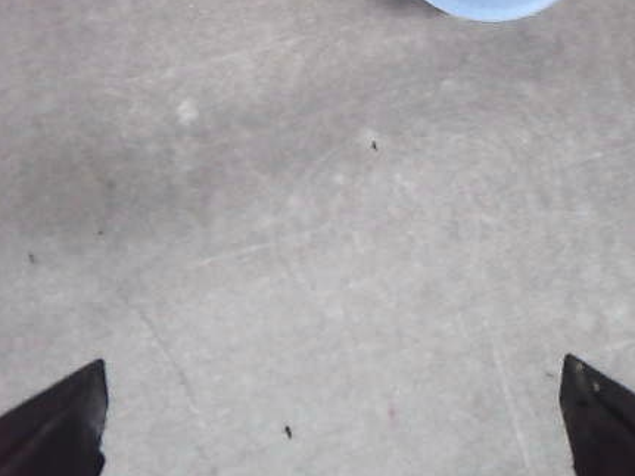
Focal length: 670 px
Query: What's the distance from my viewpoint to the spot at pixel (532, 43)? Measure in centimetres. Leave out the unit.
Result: 29.3
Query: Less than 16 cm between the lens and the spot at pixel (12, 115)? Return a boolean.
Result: False
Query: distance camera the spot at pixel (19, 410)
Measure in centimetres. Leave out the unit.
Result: 10.6
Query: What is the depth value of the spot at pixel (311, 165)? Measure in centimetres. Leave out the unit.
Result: 28.5
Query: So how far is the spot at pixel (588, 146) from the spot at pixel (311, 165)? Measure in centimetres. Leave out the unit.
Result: 12.3
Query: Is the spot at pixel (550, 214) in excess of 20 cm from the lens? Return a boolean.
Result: True
